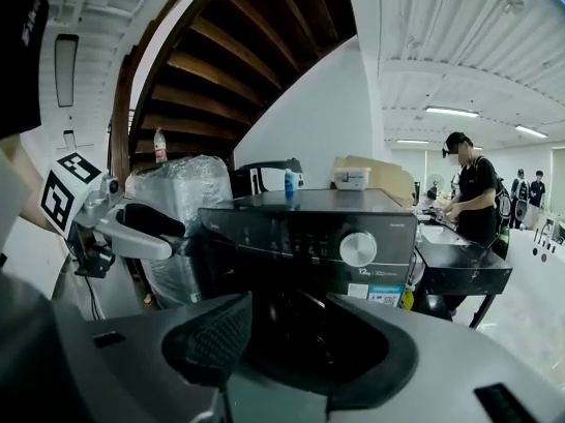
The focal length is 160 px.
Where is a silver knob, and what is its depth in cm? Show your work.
Pixel: (357, 249)
Opposite edges: (339, 249), (377, 249)
Apparent size = 377 − 339 = 38 px
True size ≈ 6.6 cm
Distance from the camera = focal length × true size / apparent size = 160 × 6.6 / 38 = 27.8 cm
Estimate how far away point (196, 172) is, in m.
0.741
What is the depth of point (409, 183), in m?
0.851
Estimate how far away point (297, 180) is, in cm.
142.8
